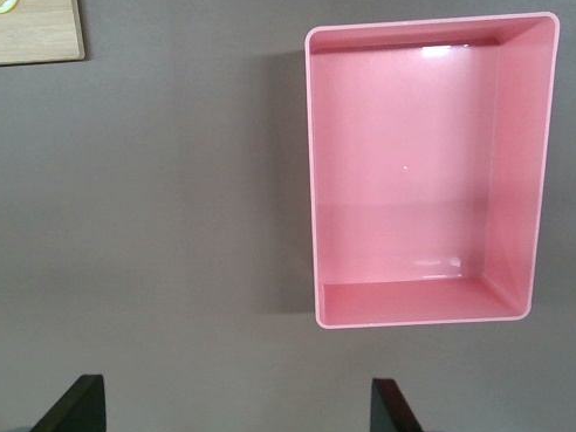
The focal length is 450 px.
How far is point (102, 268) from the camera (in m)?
0.61
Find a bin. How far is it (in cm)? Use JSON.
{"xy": [515, 172], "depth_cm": 50.7}
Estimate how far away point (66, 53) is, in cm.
52.6
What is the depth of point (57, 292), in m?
0.62
